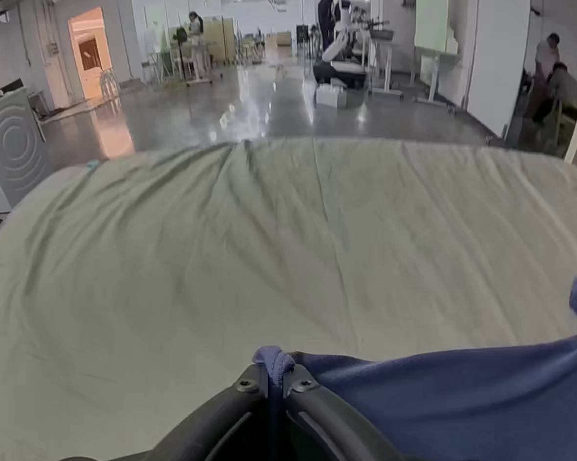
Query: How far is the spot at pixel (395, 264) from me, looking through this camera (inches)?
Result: Roughly 13.0 in.
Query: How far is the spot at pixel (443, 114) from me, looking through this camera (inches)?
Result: Roughly 104.7 in.
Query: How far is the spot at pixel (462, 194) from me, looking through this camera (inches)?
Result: Roughly 17.8 in.
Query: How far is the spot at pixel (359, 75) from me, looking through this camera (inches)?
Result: Roughly 129.5 in.
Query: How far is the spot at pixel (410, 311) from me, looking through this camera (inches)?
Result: Roughly 10.9 in.
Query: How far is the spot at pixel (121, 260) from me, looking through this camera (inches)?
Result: Roughly 14.2 in.
